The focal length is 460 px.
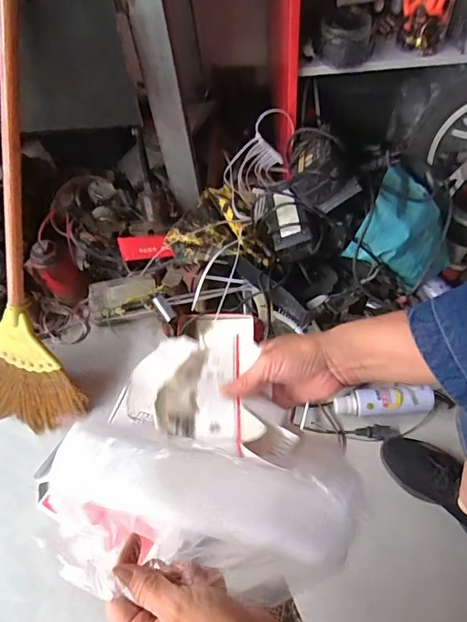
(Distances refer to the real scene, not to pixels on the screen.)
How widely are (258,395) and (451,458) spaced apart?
1.728 feet

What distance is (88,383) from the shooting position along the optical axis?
1.026 metres

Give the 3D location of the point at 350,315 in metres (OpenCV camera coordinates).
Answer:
(0.243, 0.013, 0.923)

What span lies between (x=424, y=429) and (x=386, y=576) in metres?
0.264

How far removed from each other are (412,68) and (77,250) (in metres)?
0.795

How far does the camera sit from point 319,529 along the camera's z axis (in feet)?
1.183

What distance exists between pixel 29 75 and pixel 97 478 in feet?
2.134

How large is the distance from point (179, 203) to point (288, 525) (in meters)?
0.826

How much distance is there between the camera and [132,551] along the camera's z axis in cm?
32.0

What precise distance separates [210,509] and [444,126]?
0.875 metres

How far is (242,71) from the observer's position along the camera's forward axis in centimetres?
130.5

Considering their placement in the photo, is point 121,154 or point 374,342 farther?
point 121,154

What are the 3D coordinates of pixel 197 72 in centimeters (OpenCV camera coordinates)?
(-8.4, -61.0, 123.5)

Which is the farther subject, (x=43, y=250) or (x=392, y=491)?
(x=43, y=250)

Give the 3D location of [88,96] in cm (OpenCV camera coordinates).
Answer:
(-23.2, -34.7, 79.6)

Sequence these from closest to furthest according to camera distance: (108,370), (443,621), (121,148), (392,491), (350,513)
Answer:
(350,513), (443,621), (392,491), (108,370), (121,148)

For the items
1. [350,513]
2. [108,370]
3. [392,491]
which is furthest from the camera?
[108,370]

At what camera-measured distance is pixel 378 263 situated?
0.895 metres

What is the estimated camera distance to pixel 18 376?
0.922m

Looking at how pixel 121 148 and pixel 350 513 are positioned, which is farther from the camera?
pixel 121 148

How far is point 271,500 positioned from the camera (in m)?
0.375

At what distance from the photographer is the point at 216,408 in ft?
1.416

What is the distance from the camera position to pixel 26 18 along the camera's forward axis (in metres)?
0.701
